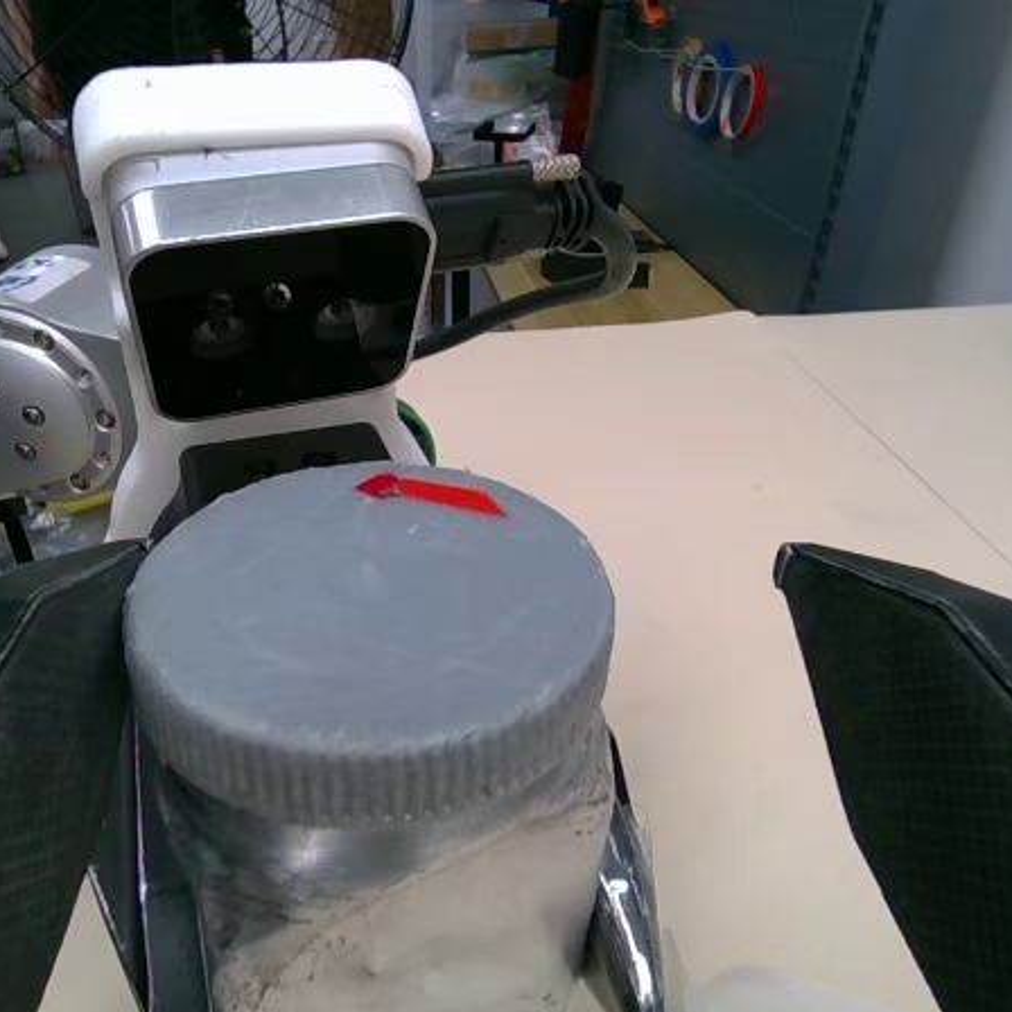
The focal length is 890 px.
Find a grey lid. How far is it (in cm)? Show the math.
Pixel: (351, 656)
Endpoints: (126, 657), (611, 629)
Apparent size = √((611 − 126)² + (657 − 629)²) = 486 px
True size ≈ 4.5 cm
Depth = focal length × true size / apparent size = 890 × 4.5 / 486 = 8.2 cm
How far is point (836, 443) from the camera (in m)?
0.49
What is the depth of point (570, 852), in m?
0.09
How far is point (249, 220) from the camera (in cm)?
11.2
